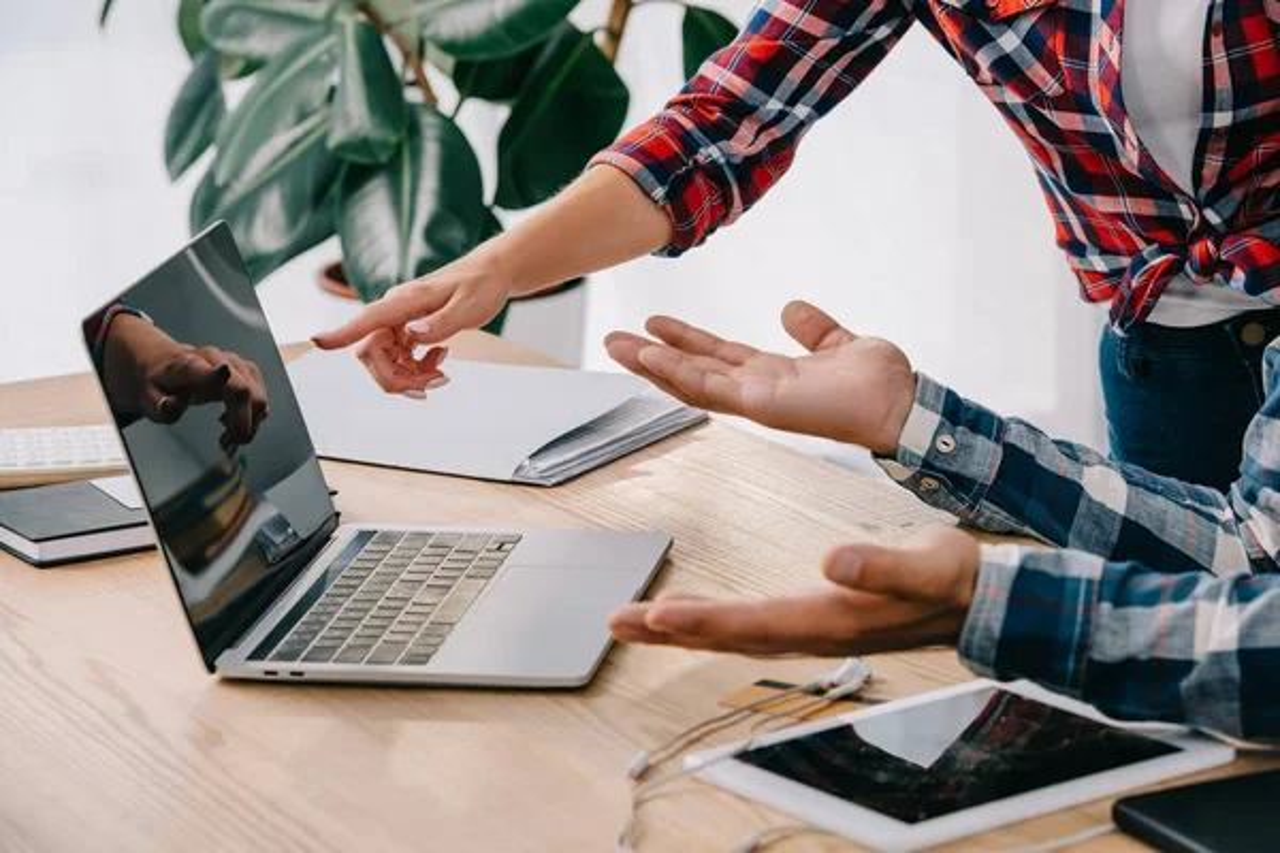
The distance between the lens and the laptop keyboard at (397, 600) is 1.56 m.
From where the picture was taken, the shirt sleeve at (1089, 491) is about 1.57 m away.
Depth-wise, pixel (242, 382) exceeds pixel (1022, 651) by 0.29 m.
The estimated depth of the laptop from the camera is 1.62 m.
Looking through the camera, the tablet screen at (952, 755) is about 1.34 m away.
